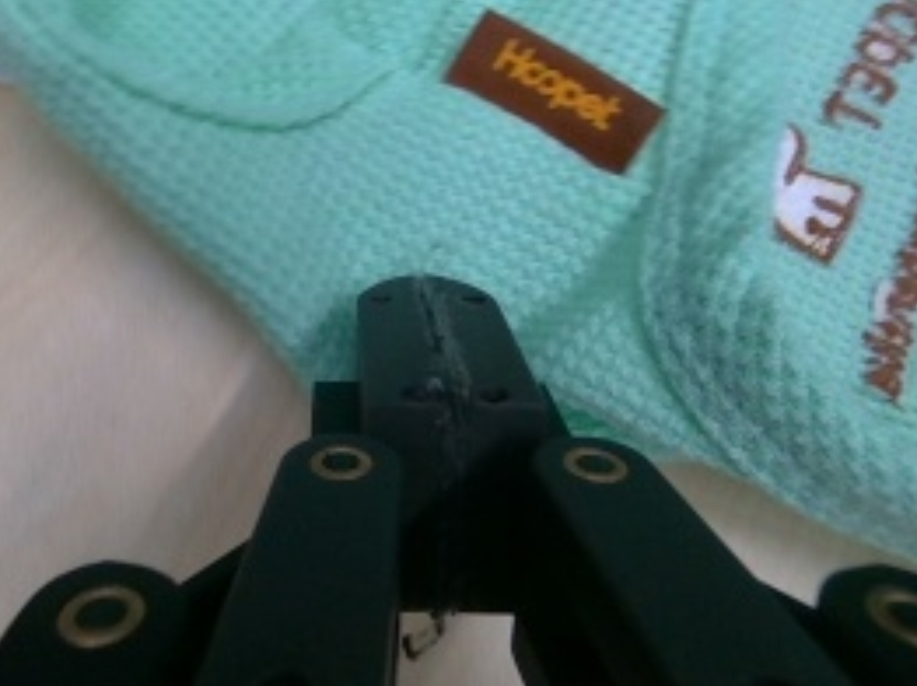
Relative to the camera, the green fabric sits at a depth of 4 inches.
The longest visible dimension of the small brown label is 1 inch.
